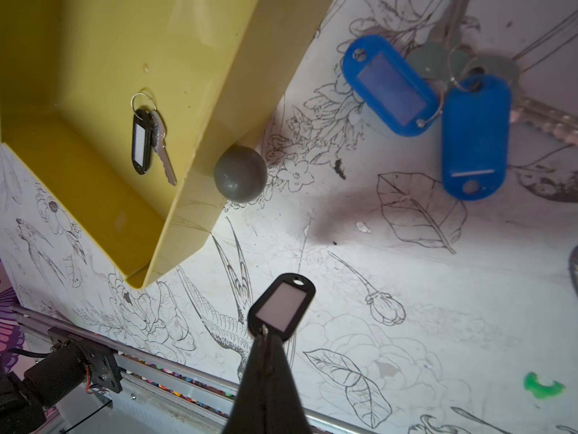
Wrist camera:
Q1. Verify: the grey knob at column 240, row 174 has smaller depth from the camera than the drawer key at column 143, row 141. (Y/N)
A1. Y.

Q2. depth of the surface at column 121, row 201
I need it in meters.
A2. Roughly 0.190 m.

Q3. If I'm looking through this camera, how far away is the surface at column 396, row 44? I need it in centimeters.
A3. Roughly 11.4 cm.

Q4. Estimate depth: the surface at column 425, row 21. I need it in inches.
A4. Roughly 4.3 in.

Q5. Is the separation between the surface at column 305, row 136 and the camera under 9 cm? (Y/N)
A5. N.

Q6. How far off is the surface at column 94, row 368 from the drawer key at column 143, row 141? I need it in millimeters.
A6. Roughly 379 mm.

